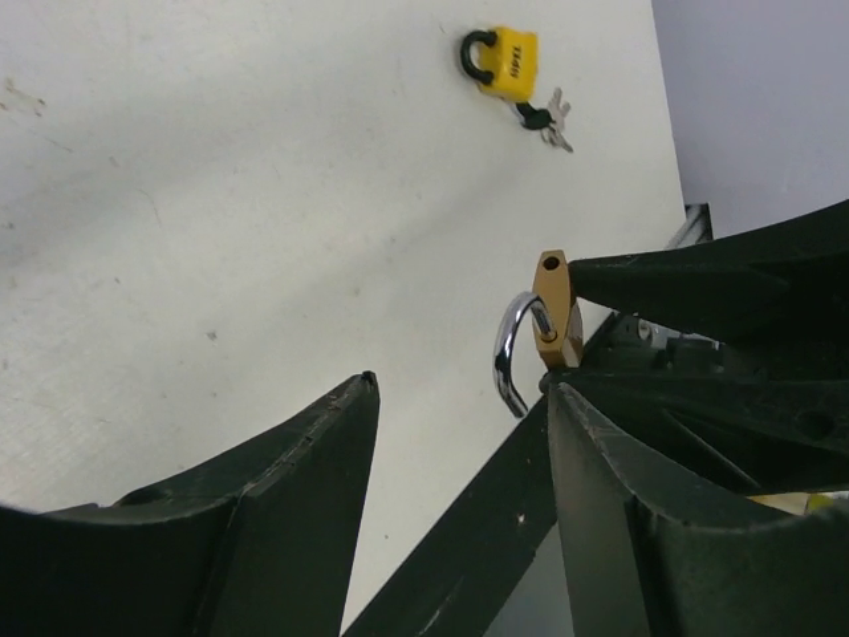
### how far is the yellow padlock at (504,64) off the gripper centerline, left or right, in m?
0.019 m right.

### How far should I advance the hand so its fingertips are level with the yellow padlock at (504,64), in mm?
322 mm or so.

